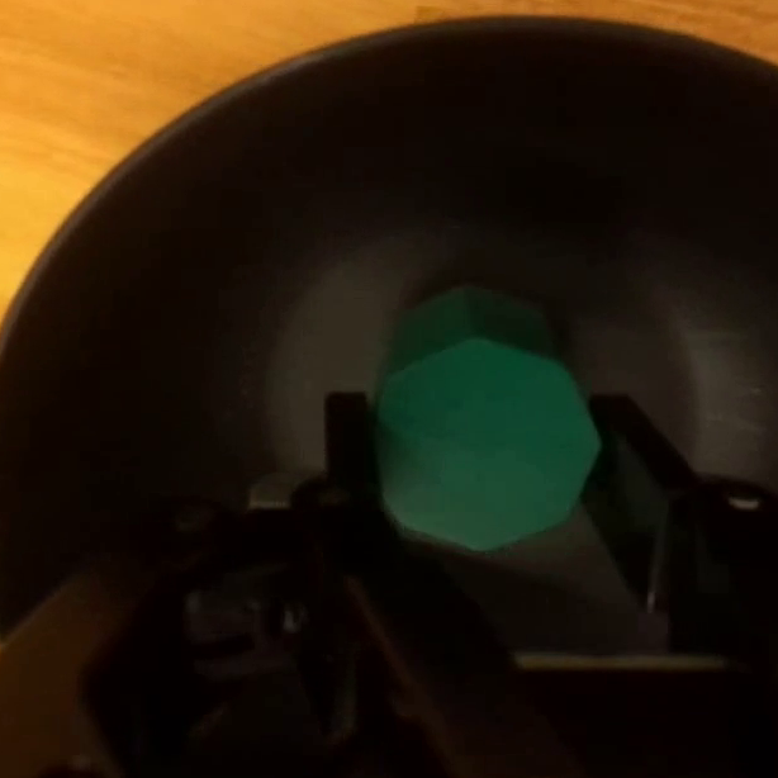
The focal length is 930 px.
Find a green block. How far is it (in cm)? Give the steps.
Position in the image: (485, 430)
Edge pixels: (427, 303), (518, 539)
Size in pixels = sqrt((518 - 427)^2 + (539 - 303)^2) = 253 px
Actual size: about 4.6 cm
Distance = focal length * actual size / size in pixels = 930 * 4.6 / 253 = 16.9 cm
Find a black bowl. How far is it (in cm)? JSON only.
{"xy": [582, 164], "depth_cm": 16.7}
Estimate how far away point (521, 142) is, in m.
0.16
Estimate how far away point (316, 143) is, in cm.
15.3
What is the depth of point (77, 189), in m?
0.20
